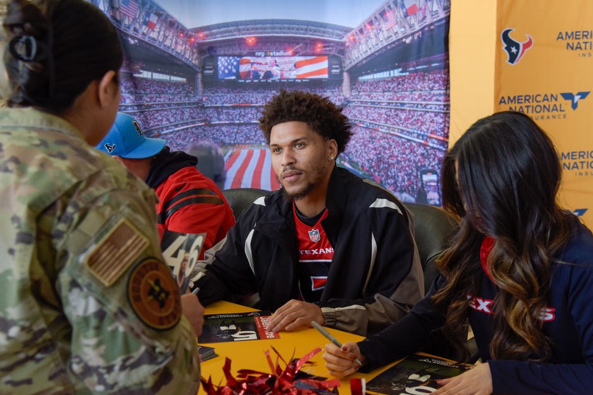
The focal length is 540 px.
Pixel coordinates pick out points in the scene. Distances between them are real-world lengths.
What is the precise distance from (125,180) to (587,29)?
13.9 ft

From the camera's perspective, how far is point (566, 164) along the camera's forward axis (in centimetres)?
405

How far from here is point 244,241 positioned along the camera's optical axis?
2293mm

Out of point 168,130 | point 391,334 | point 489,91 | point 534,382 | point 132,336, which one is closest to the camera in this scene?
point 132,336

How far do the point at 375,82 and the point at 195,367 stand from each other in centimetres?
392

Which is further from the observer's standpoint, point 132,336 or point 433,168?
point 433,168

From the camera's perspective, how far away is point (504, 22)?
385 cm

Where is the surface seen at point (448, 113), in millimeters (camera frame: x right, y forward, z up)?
(1206, 4274, 664)

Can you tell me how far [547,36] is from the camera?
397 centimetres

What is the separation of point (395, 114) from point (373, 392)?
350cm

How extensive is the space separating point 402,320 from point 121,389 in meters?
1.00

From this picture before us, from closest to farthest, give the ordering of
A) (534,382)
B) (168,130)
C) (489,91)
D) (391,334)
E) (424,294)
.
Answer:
1. (534,382)
2. (391,334)
3. (424,294)
4. (489,91)
5. (168,130)

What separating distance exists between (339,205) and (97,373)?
1.56m

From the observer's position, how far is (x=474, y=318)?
5.16ft

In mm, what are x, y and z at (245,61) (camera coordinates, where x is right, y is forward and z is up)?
(-436, 4612, 1158)

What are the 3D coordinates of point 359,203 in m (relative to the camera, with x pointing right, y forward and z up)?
(0.25, 2.19, -0.02)

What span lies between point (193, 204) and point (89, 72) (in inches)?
68.7

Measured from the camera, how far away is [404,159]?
14.8 feet

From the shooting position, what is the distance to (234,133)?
4753mm

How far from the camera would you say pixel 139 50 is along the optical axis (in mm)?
4528

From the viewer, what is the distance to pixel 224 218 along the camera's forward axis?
8.77ft

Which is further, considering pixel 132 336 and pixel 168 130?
pixel 168 130

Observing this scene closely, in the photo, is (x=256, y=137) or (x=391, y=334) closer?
(x=391, y=334)
